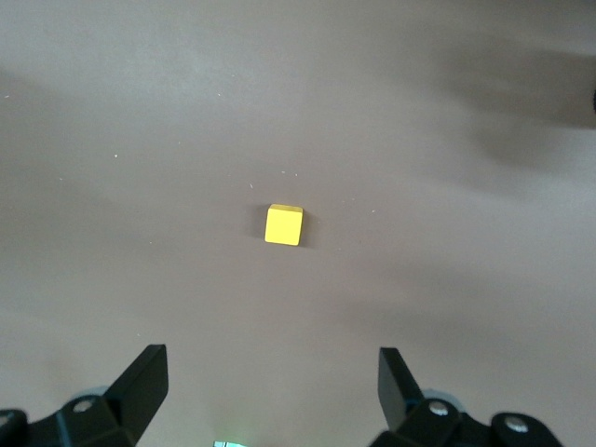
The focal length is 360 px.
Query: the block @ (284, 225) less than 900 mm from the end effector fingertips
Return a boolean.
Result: True
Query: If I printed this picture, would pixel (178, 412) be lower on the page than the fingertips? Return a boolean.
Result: True
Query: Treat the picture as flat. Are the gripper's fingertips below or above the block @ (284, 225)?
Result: Below
